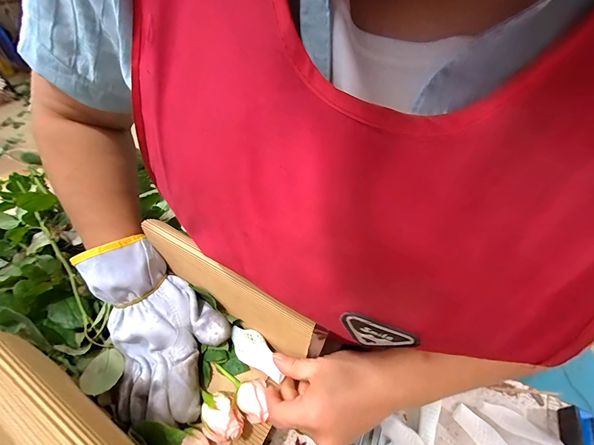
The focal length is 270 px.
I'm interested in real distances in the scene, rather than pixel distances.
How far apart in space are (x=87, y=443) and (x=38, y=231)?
30.4 centimetres

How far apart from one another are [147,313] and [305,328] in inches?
7.34

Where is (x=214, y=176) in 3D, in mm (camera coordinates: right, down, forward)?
(-50, -28, 161)

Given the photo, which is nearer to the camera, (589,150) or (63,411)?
(589,150)

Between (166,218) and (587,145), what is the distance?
63.6 cm

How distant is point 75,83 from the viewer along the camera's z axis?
0.754ft

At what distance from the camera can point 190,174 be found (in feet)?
0.559

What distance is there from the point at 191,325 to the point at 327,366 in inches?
6.55

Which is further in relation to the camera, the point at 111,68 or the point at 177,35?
the point at 111,68

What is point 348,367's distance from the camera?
23.7cm

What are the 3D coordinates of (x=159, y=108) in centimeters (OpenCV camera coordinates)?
(-8.3, -6.9, 16.2)

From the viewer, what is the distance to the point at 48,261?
13.77 inches

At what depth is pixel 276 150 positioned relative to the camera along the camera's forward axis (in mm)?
136

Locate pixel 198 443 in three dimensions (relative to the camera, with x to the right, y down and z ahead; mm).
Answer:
(-90, 201, 243)

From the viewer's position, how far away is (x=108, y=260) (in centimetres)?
28.2

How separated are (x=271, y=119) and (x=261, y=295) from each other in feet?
0.520

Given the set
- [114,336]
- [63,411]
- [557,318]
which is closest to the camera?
[557,318]

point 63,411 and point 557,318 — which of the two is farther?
point 63,411

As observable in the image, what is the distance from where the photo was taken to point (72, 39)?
8.05 inches

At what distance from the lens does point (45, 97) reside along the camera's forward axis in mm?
249

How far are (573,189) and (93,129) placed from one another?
1.199ft

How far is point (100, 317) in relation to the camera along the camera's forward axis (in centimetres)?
33.1

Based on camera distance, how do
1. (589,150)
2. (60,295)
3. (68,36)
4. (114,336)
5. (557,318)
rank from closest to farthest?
(589,150)
(557,318)
(68,36)
(114,336)
(60,295)
